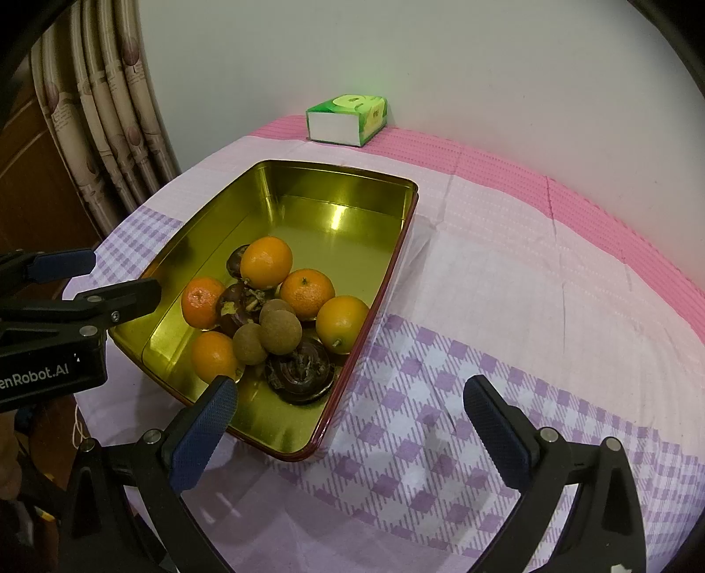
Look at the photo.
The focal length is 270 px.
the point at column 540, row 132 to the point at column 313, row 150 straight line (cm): 38.1
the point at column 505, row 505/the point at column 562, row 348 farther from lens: point at column 562, row 348
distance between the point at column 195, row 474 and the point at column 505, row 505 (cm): 17.4
